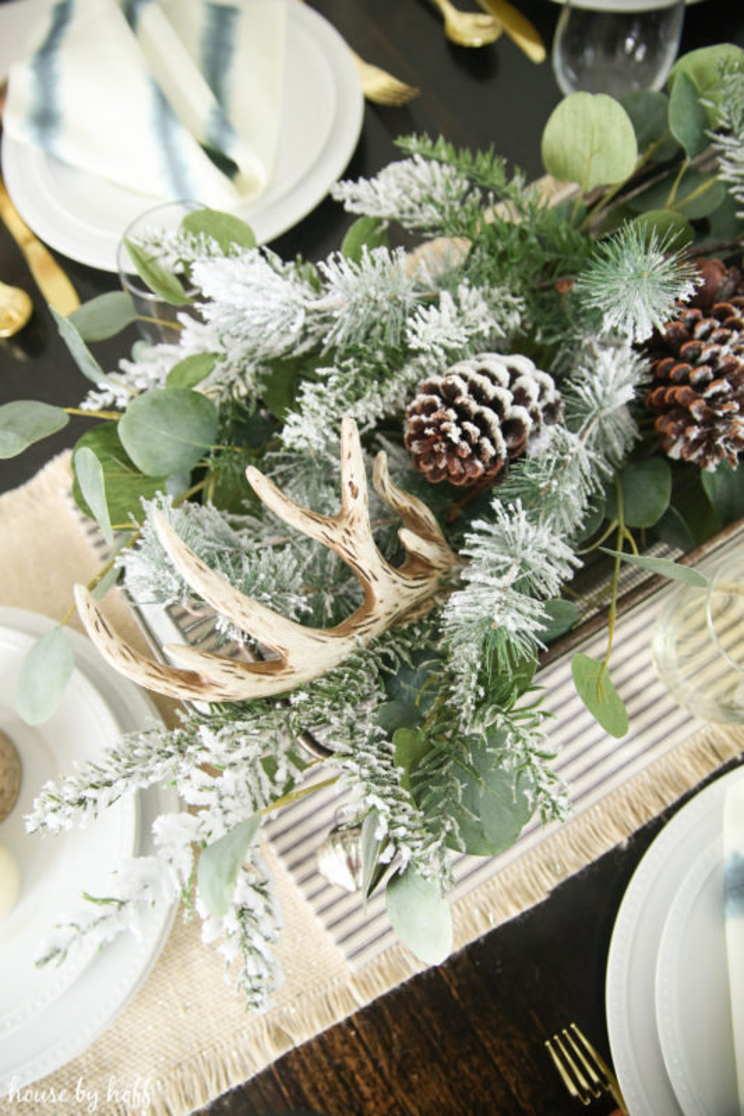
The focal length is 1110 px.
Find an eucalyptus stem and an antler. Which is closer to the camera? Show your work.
Eucalyptus stem: pixel (614, 582), depth ≈ 65.0 cm
Antler: pixel (274, 627), depth ≈ 57.9 cm
Depths: 57.9 < 65.0
Answer: antler
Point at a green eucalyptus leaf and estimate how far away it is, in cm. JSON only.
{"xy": [480, 800], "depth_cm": 60.6}
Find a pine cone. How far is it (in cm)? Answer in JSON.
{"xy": [478, 417], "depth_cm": 62.0}
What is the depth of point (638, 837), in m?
0.76
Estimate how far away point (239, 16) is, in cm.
93.0
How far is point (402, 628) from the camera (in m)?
0.67
